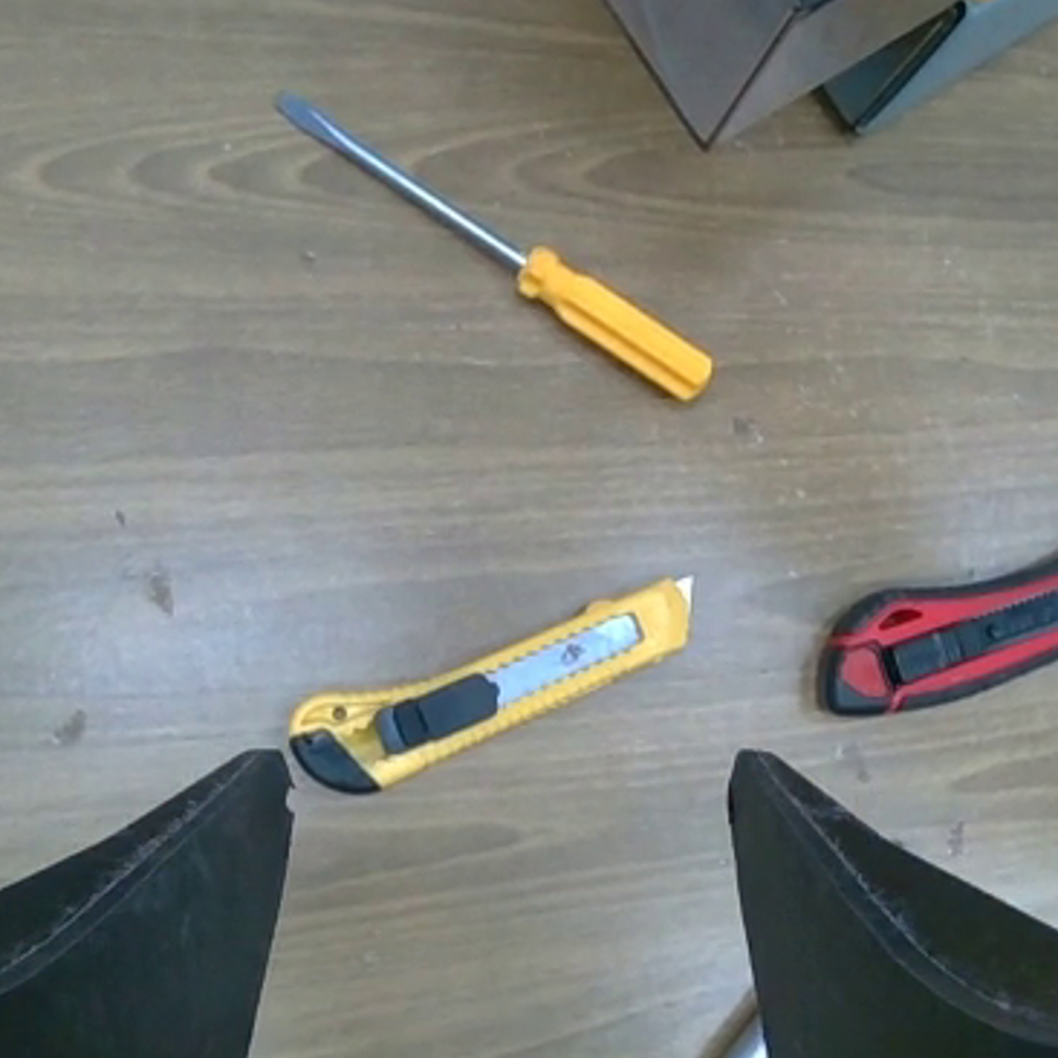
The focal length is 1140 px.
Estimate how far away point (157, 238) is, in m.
0.344
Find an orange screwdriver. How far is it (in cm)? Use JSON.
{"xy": [611, 322], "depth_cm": 35.4}
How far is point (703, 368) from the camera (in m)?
0.357
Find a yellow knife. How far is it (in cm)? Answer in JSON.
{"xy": [487, 692], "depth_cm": 33.8}
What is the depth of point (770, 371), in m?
0.382
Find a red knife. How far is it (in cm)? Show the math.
Pixel: (1021, 617)
Endpoints: (1009, 572), (1032, 668)
Size in pixels = √((1032 − 1009)² + (668 − 572)²) = 99 px
True size ≈ 3.2 cm
Depth = focal length × true size / size in pixels = 1140 × 3.2 / 99 = 36.8 cm
